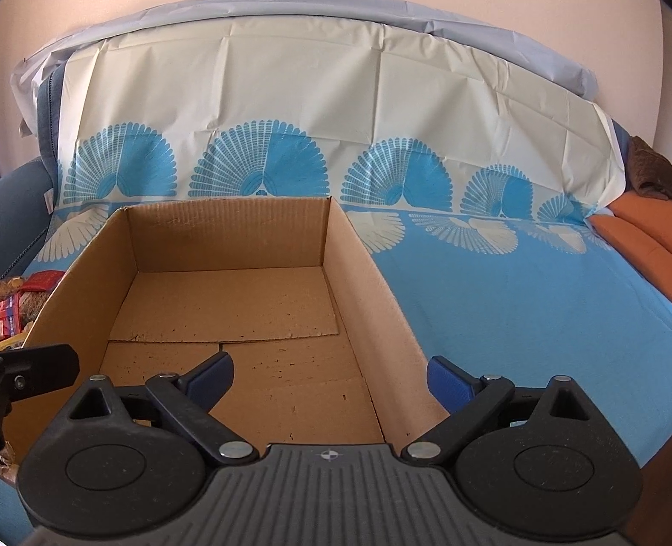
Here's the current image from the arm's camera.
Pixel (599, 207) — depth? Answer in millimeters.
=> 799
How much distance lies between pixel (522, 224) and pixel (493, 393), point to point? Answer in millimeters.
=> 819
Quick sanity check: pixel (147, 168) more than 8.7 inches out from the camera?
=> yes
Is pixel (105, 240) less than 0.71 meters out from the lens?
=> yes
